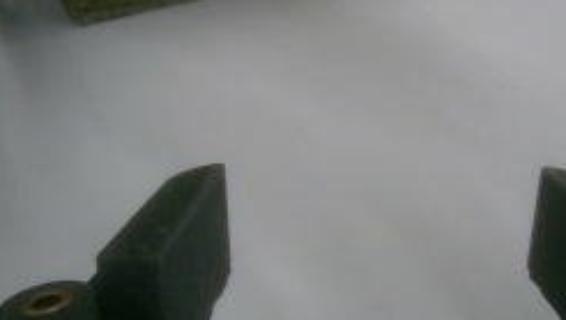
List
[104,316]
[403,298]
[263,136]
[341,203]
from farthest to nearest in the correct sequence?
[263,136] > [341,203] > [403,298] > [104,316]

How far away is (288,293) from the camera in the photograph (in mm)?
213

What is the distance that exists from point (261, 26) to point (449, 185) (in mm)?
180

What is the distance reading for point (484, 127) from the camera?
0.288 m

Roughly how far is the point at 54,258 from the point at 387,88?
0.205 m

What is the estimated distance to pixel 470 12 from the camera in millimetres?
380

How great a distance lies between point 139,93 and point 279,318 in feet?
0.546

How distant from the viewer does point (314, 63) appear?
0.328 meters

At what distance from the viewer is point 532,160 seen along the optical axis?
269 mm

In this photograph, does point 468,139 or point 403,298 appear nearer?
point 403,298

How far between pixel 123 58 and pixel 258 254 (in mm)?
171

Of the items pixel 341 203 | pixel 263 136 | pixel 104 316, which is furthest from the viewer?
pixel 263 136

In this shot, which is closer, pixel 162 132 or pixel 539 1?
pixel 162 132

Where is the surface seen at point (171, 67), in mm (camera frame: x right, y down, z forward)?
(-69, -58, 322)

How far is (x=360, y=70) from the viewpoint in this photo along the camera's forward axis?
0.325 meters

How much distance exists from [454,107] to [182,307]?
0.261 metres

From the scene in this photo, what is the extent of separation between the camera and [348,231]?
236mm

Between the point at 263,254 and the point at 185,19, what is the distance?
20.4 cm

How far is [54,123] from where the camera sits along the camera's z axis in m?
0.287

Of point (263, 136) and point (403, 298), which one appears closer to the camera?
point (403, 298)

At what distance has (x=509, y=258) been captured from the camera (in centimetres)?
22.4

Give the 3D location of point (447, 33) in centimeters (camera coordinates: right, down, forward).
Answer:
(12.1, -9.3, 35.9)

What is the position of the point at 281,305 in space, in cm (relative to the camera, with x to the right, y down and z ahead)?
(0.0, 6.0, 20.9)
